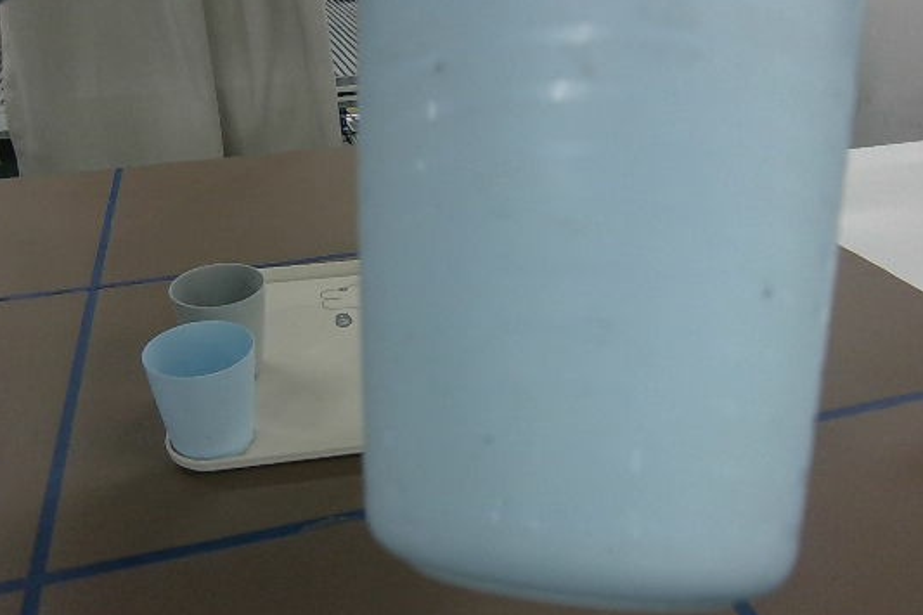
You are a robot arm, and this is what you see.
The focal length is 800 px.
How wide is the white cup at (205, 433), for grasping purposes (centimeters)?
6.7 centimeters
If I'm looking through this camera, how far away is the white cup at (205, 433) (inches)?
22.2 inches
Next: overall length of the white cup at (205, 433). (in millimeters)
98 millimeters
